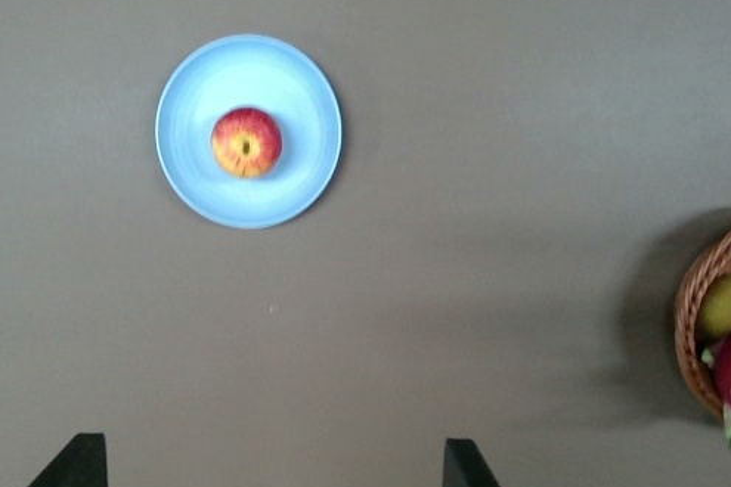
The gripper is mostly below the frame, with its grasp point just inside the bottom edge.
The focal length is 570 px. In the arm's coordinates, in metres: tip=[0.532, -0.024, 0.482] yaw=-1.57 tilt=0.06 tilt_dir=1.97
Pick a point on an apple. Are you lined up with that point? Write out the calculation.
Apple: at (245, 135)
Going straight down, the gripper lands at: (327, 263)
Error right in the image ≈ -0.076 m
Error up in the image ≈ 0.137 m
Image right, in the arm's axes = (cos(yaw), sin(yaw)) = (cos(-1.57), sin(-1.57)) = (0.001, -1.000)
Image up, in the arm's axes = (-sin(yaw), cos(yaw)) = (1.000, 0.001)
Move = error right · image right + error up · image up = -0.076 · (0.001, -1.000) + 0.137 · (1.000, 0.001) = (0.137, 0.076) m
Target = tip + move = (0.532, -0.024) + (0.137, 0.076) = (0.669, 0.052) m
Distance to move = √(0.137² + 0.076²) = 0.157 m
Lined up (within 0.02 m)? 0.157 ≥ 0.02, so no
